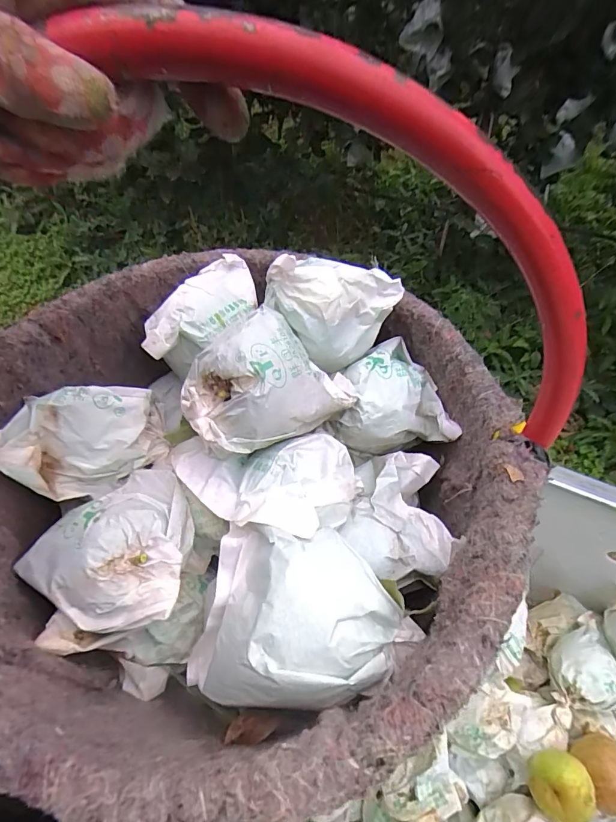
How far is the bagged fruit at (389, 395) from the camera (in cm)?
36.4
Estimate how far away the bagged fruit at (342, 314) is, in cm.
33.9
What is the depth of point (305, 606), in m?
0.206
